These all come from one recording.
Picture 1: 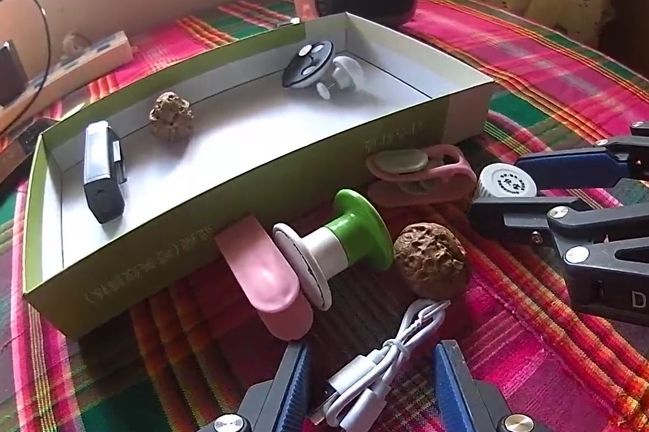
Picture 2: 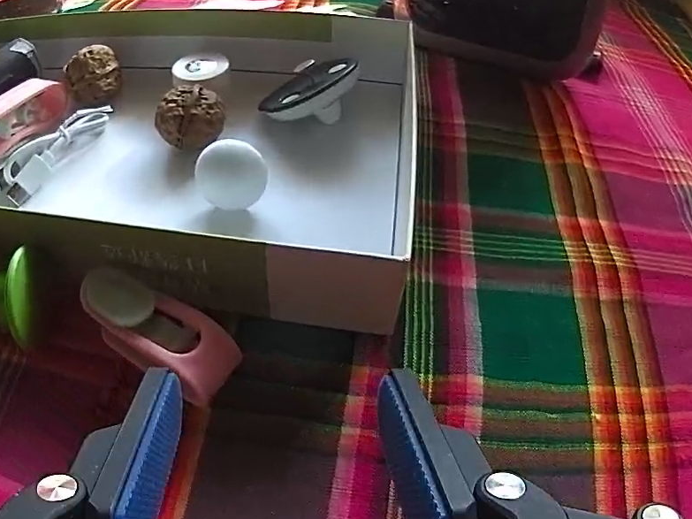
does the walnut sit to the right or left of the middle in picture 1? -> right
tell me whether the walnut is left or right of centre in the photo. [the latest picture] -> left
